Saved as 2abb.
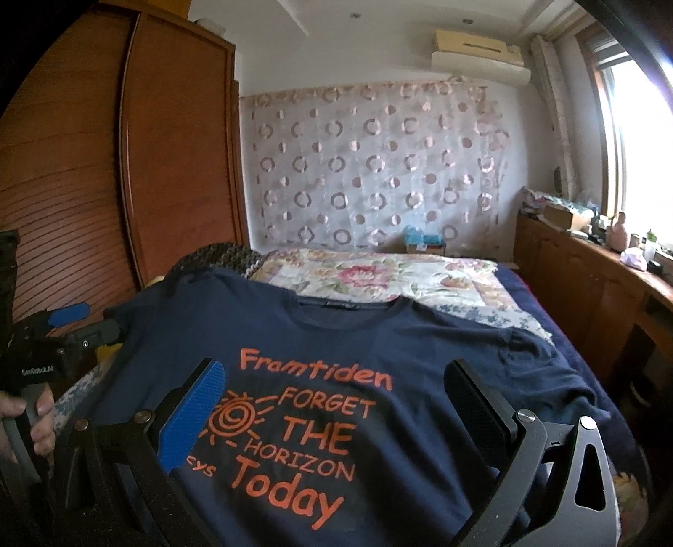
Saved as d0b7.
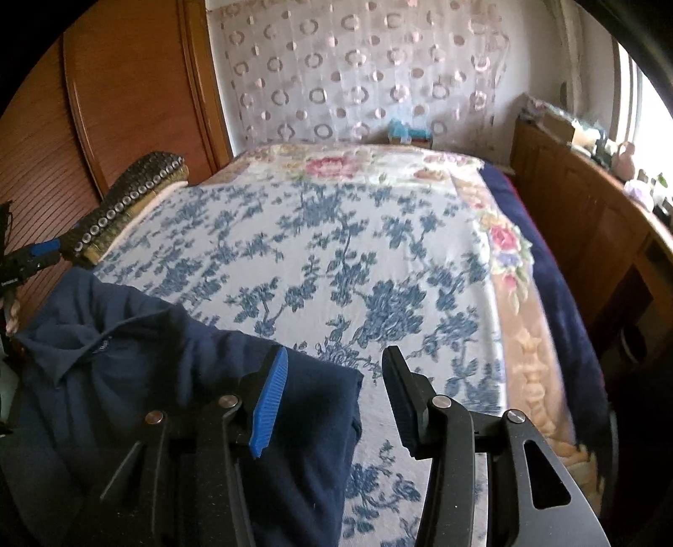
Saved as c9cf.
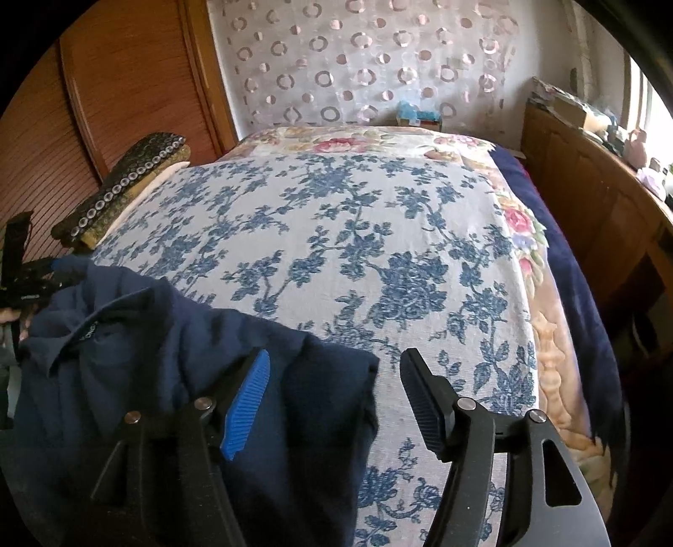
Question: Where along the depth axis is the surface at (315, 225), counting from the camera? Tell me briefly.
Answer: Maybe 28 cm.

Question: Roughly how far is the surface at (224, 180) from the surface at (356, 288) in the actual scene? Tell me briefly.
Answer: Approximately 30 cm.

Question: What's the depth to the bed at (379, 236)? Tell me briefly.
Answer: Close to 25 cm.

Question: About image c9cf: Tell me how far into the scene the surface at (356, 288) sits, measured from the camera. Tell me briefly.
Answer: 22 cm from the camera.

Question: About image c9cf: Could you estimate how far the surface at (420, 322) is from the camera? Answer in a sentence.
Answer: I'd estimate 19 cm.

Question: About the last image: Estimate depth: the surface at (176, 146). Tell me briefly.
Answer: Looks like 41 cm.

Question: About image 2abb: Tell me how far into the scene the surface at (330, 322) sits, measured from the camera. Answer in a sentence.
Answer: The depth is 38 cm.

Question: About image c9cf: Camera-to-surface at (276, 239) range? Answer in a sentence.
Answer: Its depth is about 27 cm.

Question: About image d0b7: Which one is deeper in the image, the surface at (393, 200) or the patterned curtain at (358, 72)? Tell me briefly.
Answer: Looks like the patterned curtain at (358, 72).

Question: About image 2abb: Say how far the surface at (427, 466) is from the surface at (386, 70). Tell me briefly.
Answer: About 236 cm.

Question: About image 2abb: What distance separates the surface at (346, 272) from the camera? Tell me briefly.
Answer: Roughly 124 cm from the viewpoint.

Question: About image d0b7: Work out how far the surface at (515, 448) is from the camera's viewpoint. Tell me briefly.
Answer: 5 cm from the camera.

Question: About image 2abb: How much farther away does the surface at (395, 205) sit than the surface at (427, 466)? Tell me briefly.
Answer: 185 cm farther.

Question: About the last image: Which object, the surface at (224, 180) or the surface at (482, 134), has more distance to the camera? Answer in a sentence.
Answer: I'd go with the surface at (482, 134).

